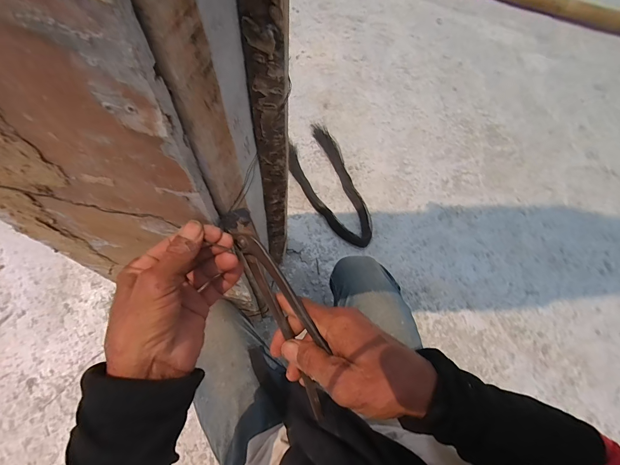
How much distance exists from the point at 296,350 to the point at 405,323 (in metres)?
0.380

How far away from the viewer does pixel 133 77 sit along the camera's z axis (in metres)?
0.147

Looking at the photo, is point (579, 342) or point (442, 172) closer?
point (579, 342)

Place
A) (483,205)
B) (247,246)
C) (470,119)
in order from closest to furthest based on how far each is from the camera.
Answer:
(247,246), (483,205), (470,119)

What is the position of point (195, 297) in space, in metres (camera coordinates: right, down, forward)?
(-0.108, 0.061, 0.291)

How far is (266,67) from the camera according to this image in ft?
1.085

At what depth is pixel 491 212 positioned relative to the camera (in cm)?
102.8

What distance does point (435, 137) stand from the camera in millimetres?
1192

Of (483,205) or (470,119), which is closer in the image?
(483,205)

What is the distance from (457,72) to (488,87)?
0.153 meters

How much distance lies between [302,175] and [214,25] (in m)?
0.782

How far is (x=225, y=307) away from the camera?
59.3 centimetres

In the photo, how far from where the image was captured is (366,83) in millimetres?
1276

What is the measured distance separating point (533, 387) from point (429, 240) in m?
0.459

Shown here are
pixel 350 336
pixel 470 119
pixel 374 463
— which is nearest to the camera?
pixel 374 463

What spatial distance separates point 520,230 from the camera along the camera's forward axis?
3.284 ft

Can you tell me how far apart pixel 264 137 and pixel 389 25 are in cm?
157.2

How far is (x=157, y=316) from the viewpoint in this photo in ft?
0.721

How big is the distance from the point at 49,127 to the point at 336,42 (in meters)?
1.504

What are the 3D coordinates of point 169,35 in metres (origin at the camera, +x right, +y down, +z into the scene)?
(-0.066, -0.092, 0.145)

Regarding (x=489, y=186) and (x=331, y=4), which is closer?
(x=489, y=186)

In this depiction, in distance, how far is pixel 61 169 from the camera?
247 mm

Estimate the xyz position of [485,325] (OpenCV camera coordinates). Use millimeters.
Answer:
(496, 262, 868)
